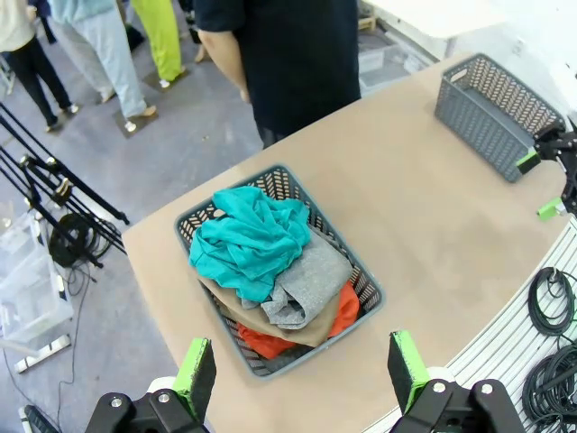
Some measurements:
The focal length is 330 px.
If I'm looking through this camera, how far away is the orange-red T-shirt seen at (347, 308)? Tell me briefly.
It's about 47.7 cm away.

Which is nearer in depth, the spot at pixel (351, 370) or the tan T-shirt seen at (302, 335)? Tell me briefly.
The tan T-shirt seen at (302, 335) is closer to the camera.

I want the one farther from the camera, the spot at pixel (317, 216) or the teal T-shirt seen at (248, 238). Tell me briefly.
The spot at pixel (317, 216), it's more distant.

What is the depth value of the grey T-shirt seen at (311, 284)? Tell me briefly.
It's roughly 42.4 cm from the lens.

